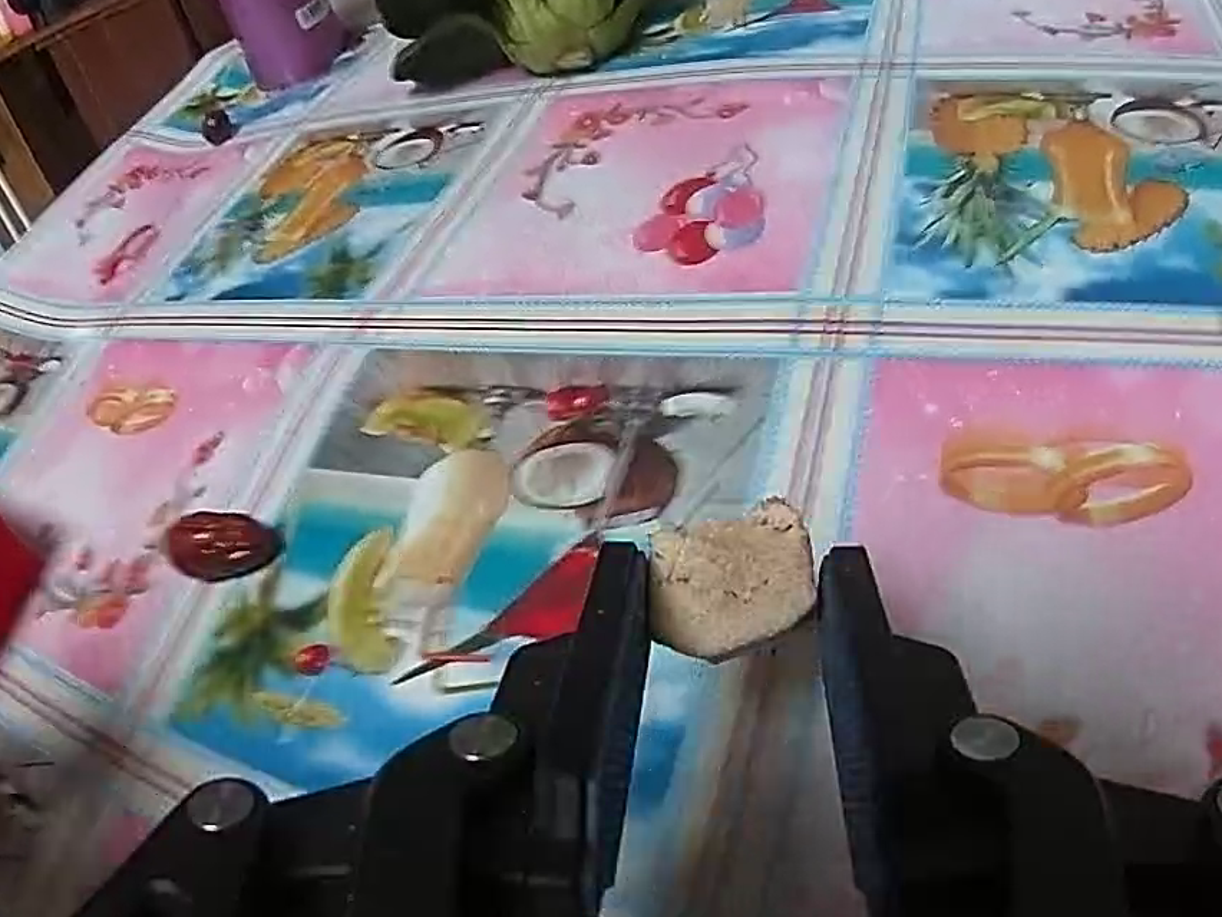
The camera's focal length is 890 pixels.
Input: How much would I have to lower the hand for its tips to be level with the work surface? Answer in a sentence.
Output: I'd estimate 3.6cm.
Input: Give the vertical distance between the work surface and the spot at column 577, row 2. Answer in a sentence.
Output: Its height is 3.2cm.
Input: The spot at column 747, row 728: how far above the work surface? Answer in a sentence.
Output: It's 0.0cm up.
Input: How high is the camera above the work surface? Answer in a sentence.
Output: It's 14.8cm up.
